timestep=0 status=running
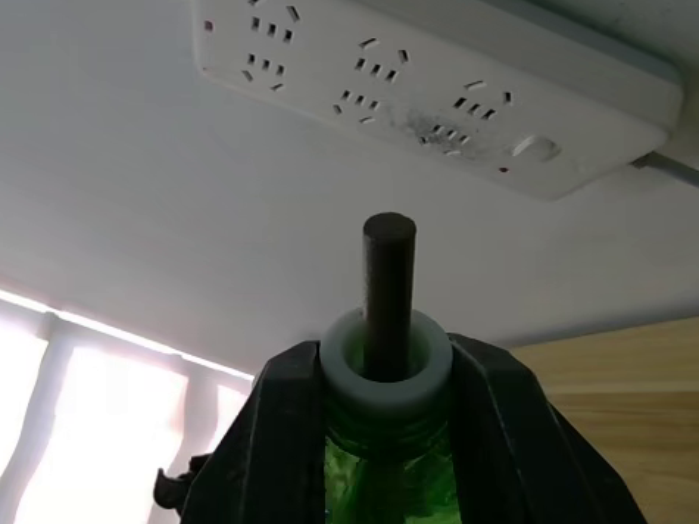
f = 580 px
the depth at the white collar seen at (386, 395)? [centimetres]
8.1 cm.
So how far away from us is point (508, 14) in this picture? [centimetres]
Estimated at 19.3 cm.
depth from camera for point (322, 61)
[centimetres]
That's 21.7 cm.
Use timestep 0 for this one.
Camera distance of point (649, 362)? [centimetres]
43.1 cm.
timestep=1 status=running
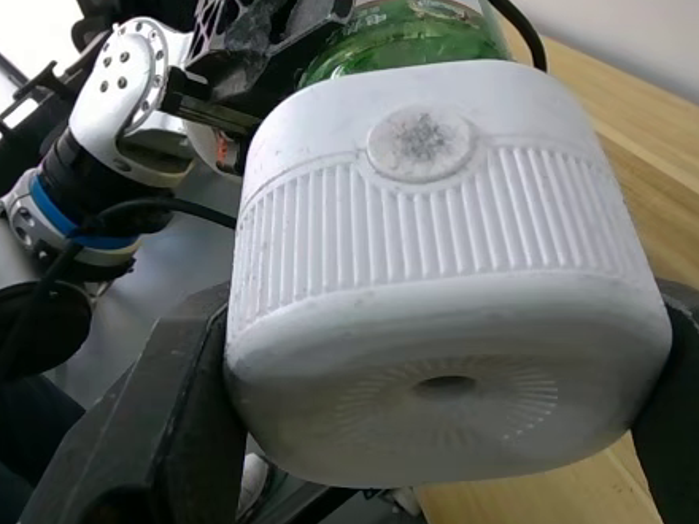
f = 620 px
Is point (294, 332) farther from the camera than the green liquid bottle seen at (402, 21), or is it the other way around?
That's the green liquid bottle seen at (402, 21).
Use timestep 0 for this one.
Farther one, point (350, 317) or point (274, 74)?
Point (274, 74) is further.
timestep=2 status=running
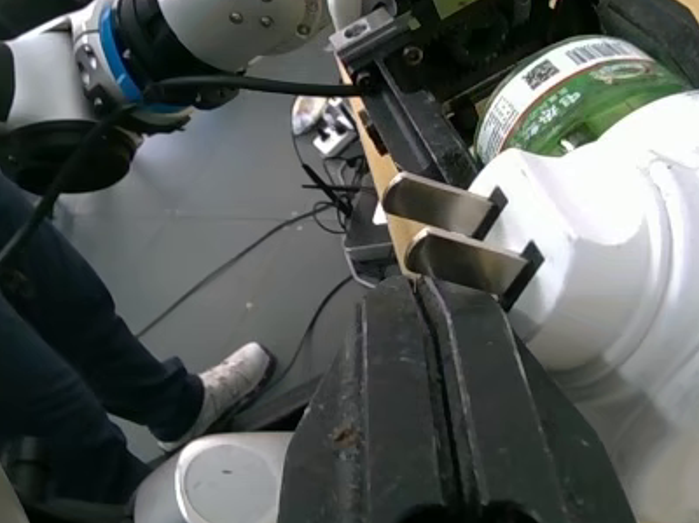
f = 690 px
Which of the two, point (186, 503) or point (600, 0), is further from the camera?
Point (186, 503) is farther.
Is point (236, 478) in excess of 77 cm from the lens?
No.
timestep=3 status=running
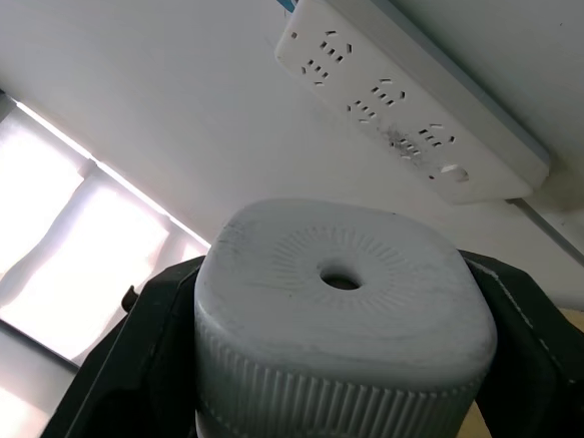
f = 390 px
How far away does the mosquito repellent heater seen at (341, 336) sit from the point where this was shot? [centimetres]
Somewhere near 6.2 cm.
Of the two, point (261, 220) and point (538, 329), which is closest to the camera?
Point (538, 329) is closer.
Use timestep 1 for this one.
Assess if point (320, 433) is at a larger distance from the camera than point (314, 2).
No.
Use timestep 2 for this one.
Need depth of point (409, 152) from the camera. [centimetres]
Roughly 15.0 cm.
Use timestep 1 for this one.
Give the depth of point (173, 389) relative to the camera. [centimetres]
The depth is 6.9 cm.
